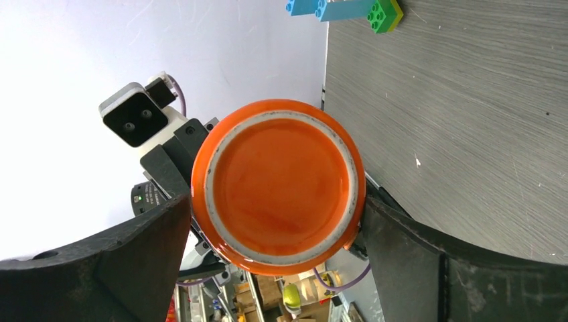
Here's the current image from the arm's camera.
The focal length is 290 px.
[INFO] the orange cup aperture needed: 7.9 centimeters
